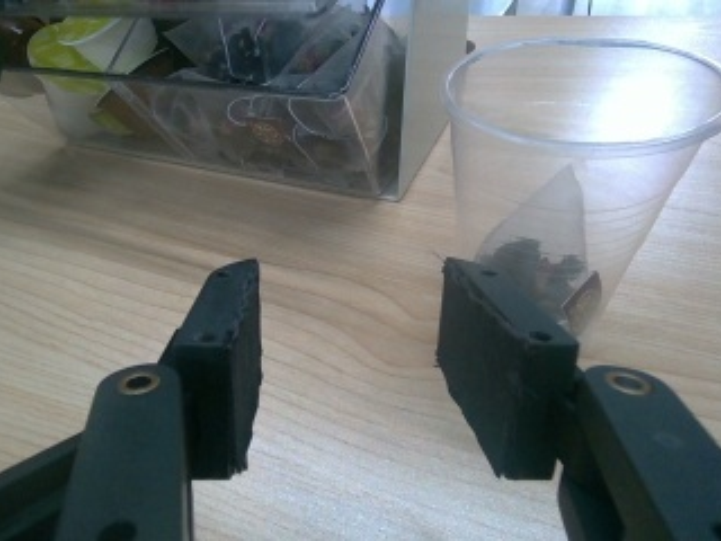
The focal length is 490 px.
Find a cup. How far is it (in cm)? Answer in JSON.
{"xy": [584, 116], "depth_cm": 15.7}
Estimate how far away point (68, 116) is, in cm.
31.3
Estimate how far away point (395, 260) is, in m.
0.225
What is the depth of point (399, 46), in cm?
22.6
